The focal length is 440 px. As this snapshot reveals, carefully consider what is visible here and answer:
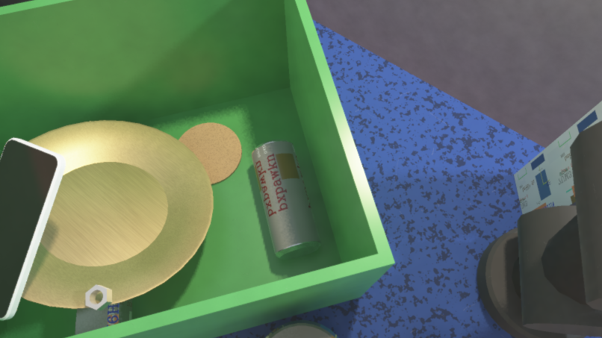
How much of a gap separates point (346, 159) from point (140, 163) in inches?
11.64

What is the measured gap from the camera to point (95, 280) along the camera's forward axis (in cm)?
42.8

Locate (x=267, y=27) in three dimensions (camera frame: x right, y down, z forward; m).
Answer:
(-0.037, -0.155, 0.487)

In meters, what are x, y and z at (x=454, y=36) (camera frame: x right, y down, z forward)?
(0.333, -0.289, 0.958)

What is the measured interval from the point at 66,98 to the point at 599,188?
52.0 centimetres

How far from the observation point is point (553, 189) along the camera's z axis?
1.538ft

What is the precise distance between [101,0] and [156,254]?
0.816 ft

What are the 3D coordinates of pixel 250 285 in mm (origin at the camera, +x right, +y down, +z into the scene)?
(-58, 134, 507)

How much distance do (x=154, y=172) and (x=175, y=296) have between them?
14.5cm

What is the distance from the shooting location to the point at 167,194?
0.508 m

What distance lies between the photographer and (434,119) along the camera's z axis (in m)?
0.588

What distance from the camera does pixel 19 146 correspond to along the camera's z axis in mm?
396

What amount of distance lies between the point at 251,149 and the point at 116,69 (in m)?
0.183

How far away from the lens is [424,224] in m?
0.534

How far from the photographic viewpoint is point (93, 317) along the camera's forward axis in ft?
1.509

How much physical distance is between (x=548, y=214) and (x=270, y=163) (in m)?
0.288

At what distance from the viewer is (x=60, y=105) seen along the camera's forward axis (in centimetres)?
51.7

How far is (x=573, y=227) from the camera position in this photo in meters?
0.328
